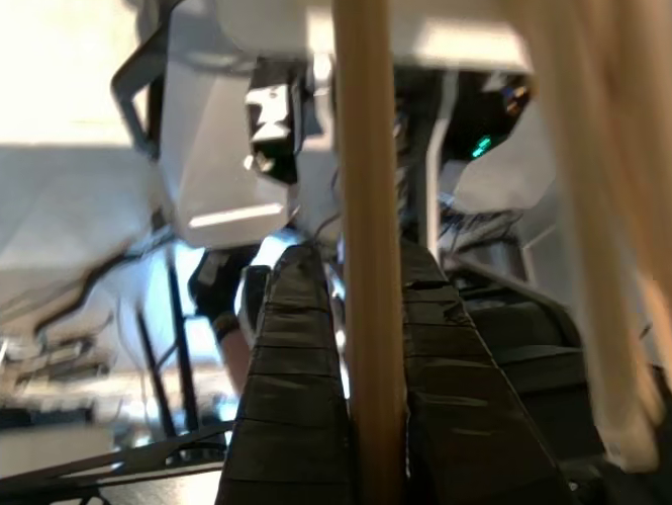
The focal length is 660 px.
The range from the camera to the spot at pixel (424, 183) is 78.7 cm.
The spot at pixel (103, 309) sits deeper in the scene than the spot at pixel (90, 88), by 69.5 cm.
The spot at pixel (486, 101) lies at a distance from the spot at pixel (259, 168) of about 28.0 cm.
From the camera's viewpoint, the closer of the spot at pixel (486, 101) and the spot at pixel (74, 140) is the spot at pixel (486, 101).
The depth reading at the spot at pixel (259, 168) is 78.2 cm.
